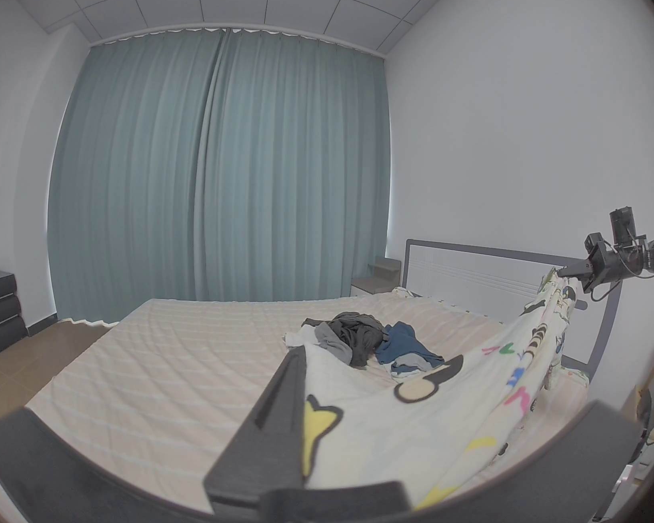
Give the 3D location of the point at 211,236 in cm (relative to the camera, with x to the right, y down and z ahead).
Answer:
(-89.6, -18.1, 144.0)

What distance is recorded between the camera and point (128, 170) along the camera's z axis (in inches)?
43.83

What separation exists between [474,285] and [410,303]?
1.364 ft

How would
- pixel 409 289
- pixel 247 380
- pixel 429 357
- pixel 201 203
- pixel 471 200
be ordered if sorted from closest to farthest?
pixel 247 380 → pixel 429 357 → pixel 471 200 → pixel 201 203 → pixel 409 289

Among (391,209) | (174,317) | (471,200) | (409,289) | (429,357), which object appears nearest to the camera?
(429,357)

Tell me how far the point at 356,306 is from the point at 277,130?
4.943ft

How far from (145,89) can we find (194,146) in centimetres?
82.4

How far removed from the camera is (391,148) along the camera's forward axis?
1852mm

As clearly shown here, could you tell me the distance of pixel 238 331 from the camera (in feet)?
3.069

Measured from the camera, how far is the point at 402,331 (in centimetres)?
88.5

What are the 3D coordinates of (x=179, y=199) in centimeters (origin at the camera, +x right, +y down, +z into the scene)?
(-113.5, -46.5, 130.1)

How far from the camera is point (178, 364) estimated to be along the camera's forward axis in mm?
610

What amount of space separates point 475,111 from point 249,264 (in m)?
1.954

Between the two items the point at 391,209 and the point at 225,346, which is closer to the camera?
the point at 225,346

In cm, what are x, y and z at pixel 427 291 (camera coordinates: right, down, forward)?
(75.7, 23.4, 148.7)

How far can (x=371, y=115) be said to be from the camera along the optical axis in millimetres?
1734

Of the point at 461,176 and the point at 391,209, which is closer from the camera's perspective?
the point at 461,176

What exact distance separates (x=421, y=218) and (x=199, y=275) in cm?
182.0

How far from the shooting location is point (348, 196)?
1.778 metres

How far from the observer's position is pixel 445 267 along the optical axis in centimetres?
133.5

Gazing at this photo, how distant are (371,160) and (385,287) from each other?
117.6 cm

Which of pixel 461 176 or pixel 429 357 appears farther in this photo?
pixel 461 176

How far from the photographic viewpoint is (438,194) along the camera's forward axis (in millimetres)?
1383
